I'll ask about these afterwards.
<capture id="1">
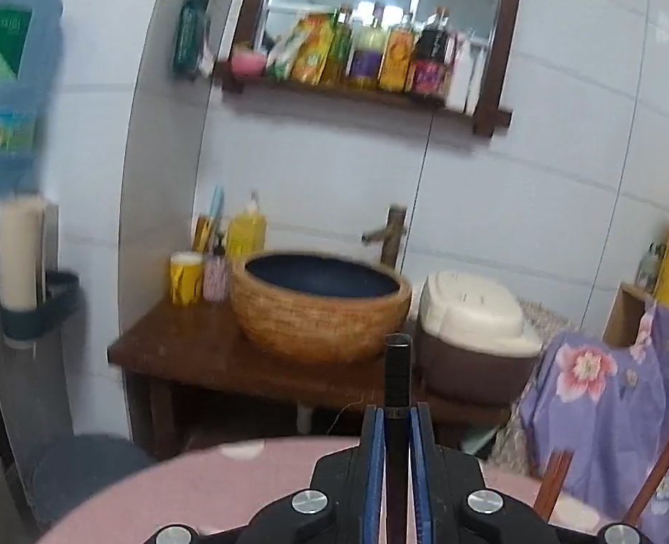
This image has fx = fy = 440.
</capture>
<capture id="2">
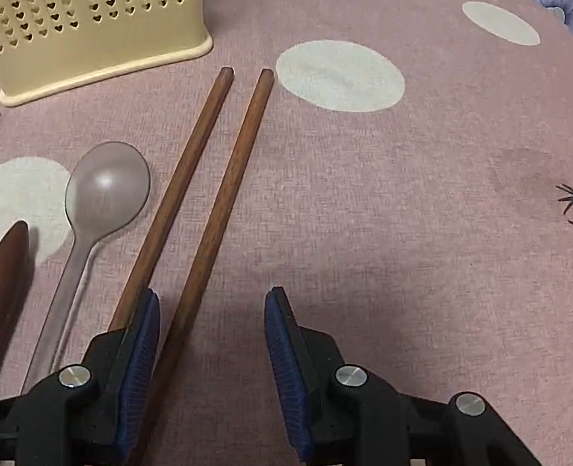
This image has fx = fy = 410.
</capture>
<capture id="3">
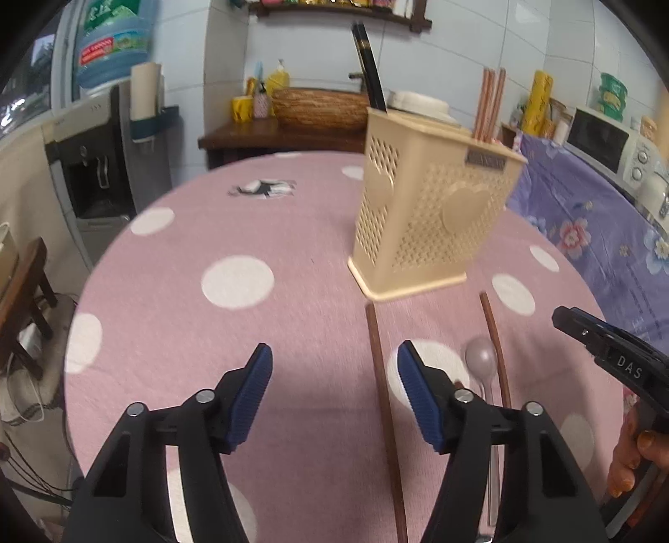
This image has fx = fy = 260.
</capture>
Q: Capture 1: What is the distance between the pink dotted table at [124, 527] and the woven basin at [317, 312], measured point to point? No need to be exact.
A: About 19 inches.
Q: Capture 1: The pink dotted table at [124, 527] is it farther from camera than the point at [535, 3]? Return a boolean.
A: False
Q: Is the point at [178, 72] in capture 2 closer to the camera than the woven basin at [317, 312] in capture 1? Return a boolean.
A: True
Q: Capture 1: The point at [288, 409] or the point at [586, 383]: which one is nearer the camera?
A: The point at [586, 383].
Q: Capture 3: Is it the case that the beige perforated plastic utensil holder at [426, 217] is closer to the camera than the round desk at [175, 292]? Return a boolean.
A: True
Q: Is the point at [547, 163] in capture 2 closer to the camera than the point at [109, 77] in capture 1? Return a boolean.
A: True
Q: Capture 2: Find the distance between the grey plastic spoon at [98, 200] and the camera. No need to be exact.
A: About 6 inches.
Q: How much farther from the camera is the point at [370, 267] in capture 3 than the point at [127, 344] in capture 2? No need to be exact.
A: 5 inches.
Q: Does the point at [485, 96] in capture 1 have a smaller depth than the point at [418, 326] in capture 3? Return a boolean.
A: False
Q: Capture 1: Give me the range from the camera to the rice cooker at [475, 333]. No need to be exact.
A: About 28 inches.
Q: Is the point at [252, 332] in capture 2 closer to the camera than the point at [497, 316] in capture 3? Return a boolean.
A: True
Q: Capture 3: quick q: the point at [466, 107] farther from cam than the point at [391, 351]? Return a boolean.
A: True
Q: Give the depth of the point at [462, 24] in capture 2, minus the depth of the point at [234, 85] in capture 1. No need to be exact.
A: -31 inches.
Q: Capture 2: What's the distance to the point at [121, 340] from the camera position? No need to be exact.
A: About 4 inches.
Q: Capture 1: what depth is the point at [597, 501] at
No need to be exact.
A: About 27 inches.
